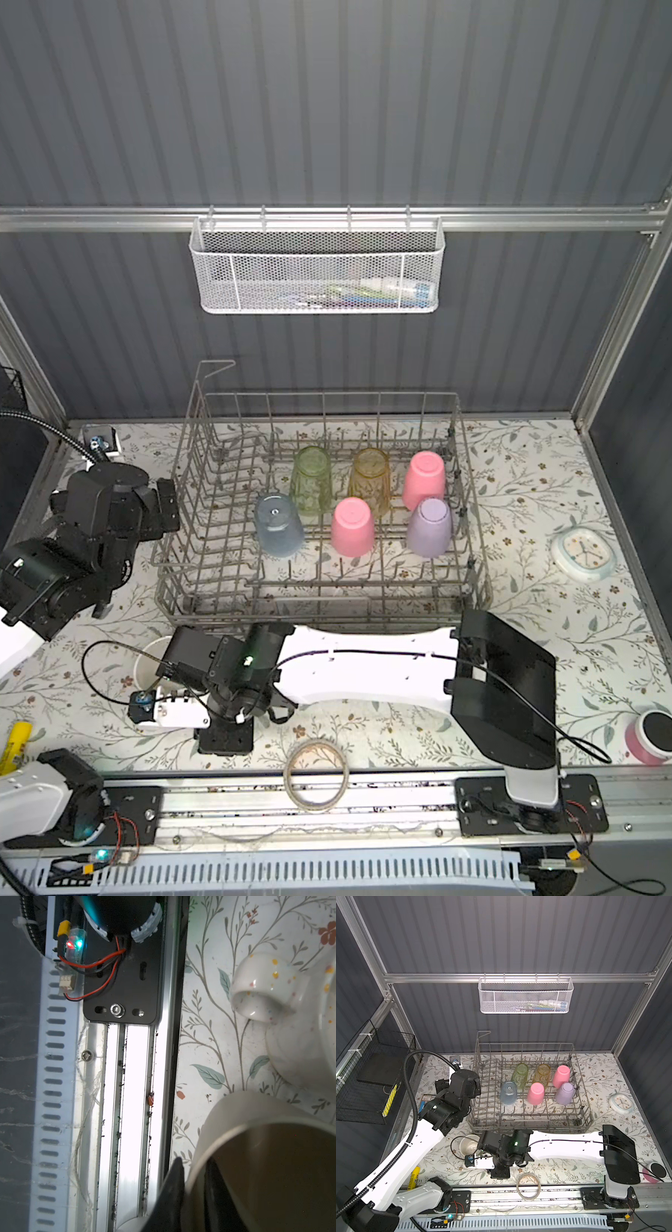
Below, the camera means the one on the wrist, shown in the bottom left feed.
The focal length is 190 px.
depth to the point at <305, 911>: 0.149 metres
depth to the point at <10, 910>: 0.204 metres
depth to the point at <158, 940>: 0.172 metres
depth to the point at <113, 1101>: 0.194 metres
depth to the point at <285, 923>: 0.153 metres
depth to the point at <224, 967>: 0.166 metres
